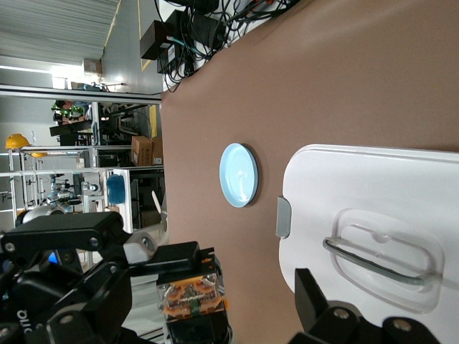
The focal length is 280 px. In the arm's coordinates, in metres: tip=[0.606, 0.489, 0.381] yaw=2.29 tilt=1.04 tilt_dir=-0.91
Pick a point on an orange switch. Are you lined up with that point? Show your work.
Orange switch: at (190, 297)
Spot straight below the gripper: (212, 274)
Gap right in the image ≈ -0.001 m
Gap up in the image ≈ -0.012 m
Image right, in the arm's axes = (cos(yaw), sin(yaw)) = (cos(2.29), sin(2.29)) = (-0.659, 0.752)
Image up, in the arm's axes = (-sin(yaw), cos(yaw)) = (-0.752, -0.659)
Move = gap right × image right + gap up × image up = -0.001 × (-0.659, 0.752) + (-0.012) × (-0.752, -0.659) = (0.010, 0.007) m
New position = tip + move = (0.606, 0.489) + (0.010, 0.007) = (0.616, 0.496) m
Length of the move = √(0.010² + 0.007²) = 0.012 m
Lined up (within 0.02 m)? 0.012 < 0.02, so yes
